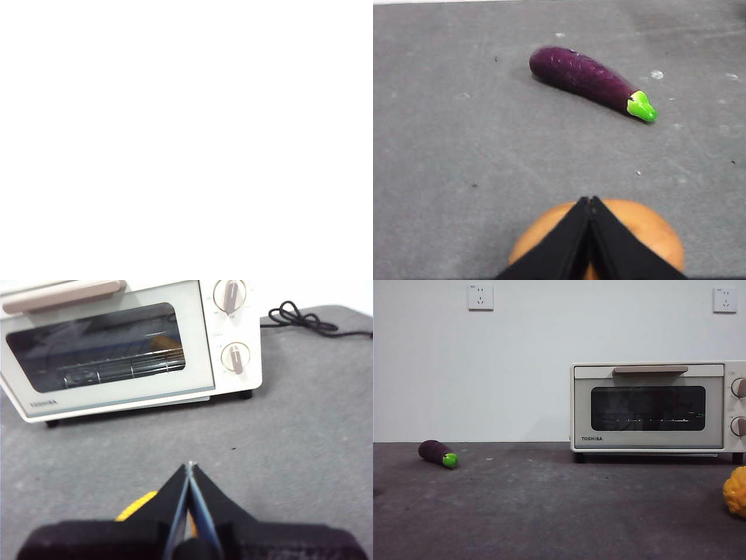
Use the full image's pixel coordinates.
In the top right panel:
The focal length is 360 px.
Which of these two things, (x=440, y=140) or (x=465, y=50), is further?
(x=465, y=50)

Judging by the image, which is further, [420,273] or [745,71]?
[745,71]

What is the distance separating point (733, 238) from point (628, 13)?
1.574 ft

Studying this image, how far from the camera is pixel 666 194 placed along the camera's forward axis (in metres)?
0.281

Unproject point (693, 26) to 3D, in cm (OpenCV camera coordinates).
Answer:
(21.4, -18.3, 57.0)

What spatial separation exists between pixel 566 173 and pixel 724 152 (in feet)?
0.470

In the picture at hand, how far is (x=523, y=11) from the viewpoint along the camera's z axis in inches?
25.37

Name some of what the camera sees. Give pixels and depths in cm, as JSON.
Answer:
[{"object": "desk", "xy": [446, 183], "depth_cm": 30.0}]

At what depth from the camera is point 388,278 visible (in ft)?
0.772

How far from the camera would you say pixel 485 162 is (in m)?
0.320

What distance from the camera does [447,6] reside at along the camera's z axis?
2.200ft

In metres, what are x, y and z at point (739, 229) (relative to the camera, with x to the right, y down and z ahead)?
(0.127, 0.063, 0.250)

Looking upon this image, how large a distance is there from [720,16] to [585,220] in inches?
23.91

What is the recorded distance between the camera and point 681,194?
280mm

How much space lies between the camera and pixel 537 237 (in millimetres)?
162

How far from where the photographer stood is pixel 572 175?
302 millimetres

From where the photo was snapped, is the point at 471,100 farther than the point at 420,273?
Yes

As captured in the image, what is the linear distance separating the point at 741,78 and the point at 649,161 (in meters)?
0.203
